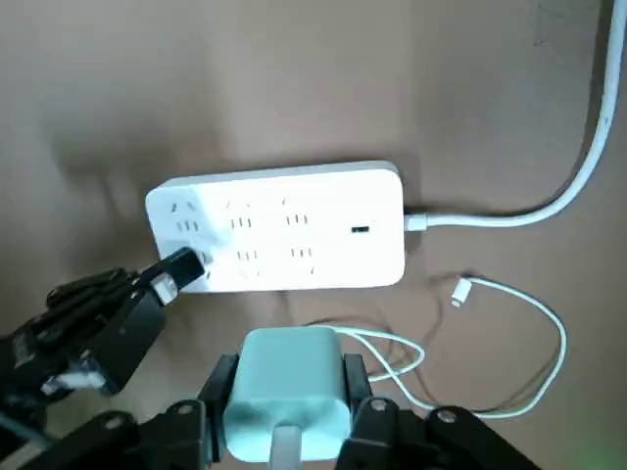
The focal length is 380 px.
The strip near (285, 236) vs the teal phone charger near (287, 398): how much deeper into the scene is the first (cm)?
around 14.9 centimeters

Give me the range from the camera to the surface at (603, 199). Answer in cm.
around 26.7 centimeters

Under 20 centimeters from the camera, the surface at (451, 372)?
no

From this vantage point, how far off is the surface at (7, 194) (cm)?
around 31.1 centimeters

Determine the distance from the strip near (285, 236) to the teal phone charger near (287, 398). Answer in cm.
around 15.8 centimeters

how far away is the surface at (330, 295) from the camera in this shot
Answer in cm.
around 32.0 centimeters

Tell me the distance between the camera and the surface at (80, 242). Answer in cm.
around 32.2 centimeters

